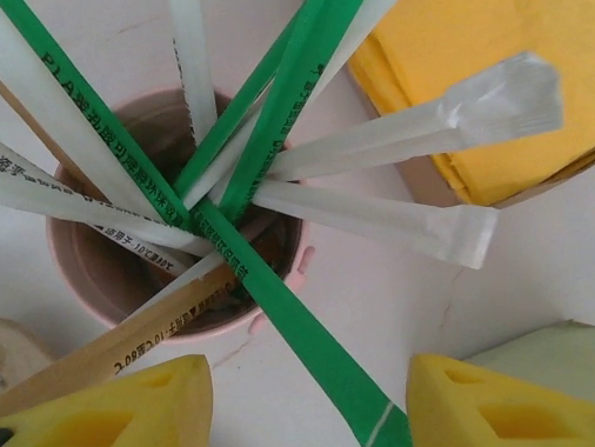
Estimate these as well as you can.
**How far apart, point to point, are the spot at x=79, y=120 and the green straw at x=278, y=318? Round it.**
~9cm

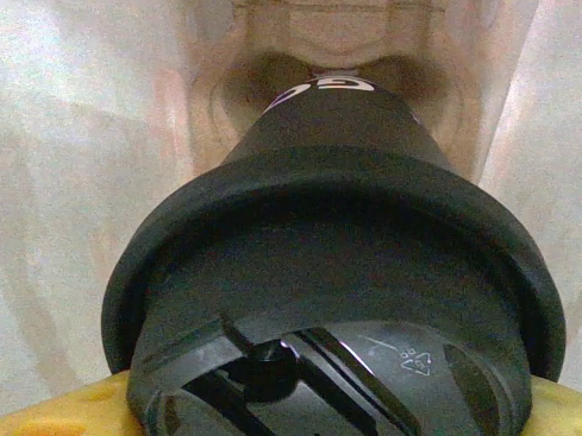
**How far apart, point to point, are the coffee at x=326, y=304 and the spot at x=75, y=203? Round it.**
~22cm

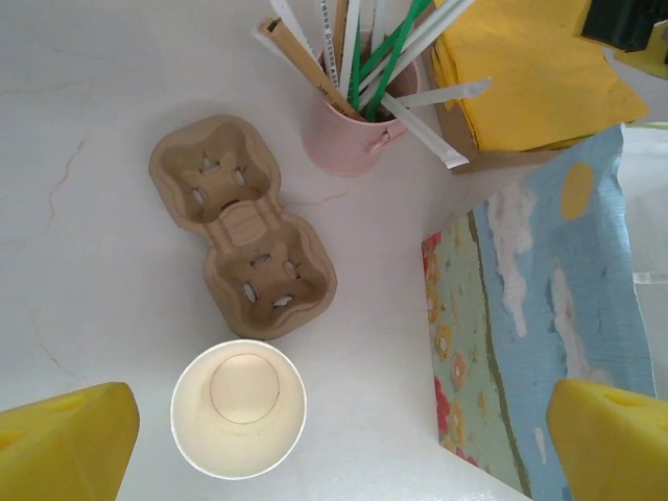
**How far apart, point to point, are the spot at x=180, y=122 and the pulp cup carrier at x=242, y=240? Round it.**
~16cm

